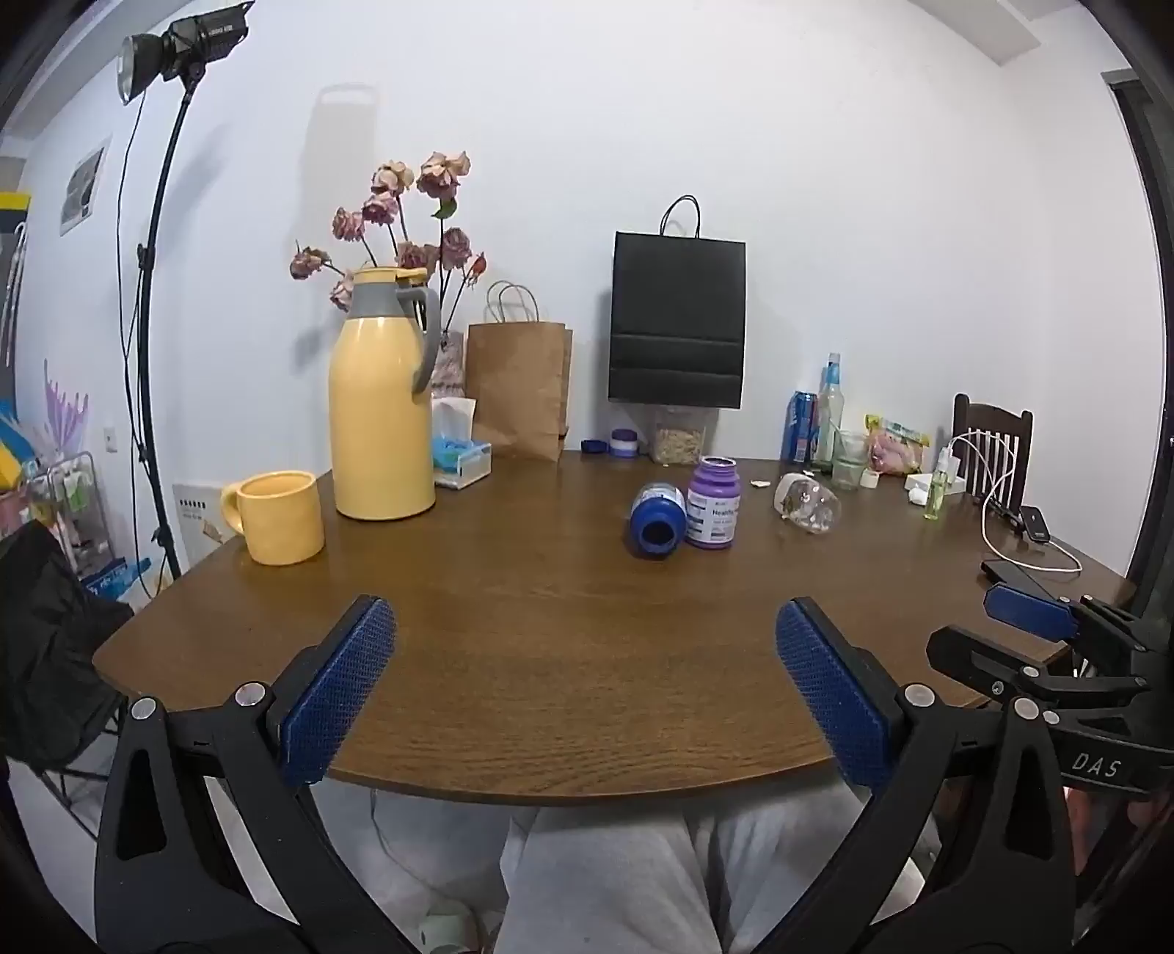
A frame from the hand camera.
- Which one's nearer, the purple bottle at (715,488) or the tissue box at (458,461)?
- the purple bottle
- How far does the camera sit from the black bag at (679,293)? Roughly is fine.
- roughly 30 inches
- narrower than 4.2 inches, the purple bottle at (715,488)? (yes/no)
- yes
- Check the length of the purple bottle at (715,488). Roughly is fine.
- roughly 4 inches
